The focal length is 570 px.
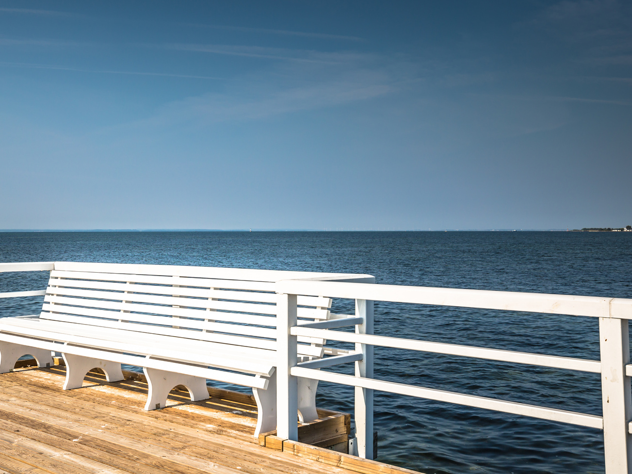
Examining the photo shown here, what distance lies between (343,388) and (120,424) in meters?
6.20

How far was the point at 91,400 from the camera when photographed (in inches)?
172

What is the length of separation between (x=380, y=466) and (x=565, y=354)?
38.7 ft

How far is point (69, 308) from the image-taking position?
5.41 metres

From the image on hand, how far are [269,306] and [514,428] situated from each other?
532 centimetres

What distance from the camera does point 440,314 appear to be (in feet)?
64.1

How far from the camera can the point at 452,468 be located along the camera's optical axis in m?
6.23

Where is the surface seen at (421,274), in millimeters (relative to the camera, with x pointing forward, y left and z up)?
(38429, -7112, -2553)

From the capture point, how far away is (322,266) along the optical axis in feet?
150

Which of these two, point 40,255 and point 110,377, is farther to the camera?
point 40,255

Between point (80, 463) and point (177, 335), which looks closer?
point (80, 463)

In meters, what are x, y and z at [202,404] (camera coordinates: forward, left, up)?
(4.27, 0.85, -1.27)

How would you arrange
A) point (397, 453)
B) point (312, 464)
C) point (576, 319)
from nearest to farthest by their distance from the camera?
point (312, 464) < point (397, 453) < point (576, 319)

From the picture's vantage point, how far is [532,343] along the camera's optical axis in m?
14.9

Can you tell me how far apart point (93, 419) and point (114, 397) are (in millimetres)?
637

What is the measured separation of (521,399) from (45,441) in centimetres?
808

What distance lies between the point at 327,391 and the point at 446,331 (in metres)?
7.73

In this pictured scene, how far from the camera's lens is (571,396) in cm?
967

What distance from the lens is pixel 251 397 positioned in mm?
4257

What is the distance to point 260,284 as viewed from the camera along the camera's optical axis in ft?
13.1

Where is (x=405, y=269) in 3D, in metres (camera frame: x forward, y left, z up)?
(43.11, -6.74, -2.43)

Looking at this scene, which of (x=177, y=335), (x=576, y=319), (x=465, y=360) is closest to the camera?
(x=177, y=335)
